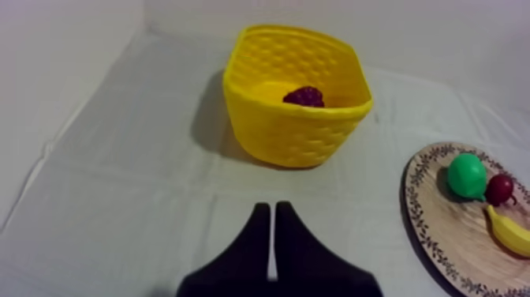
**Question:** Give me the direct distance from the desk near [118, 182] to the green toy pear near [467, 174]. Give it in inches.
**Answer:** 19.6 in

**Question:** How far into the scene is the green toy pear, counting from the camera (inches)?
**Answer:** 15.2 in

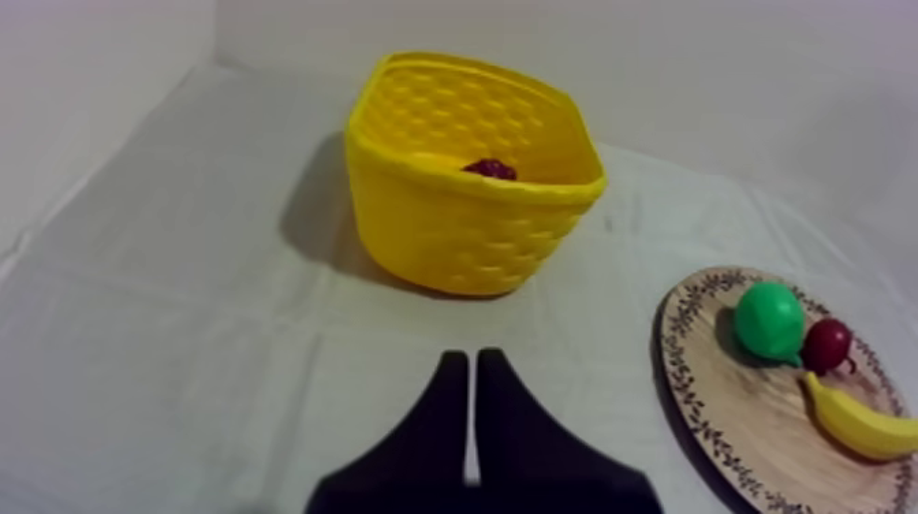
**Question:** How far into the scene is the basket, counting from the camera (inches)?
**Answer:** 13.7 in

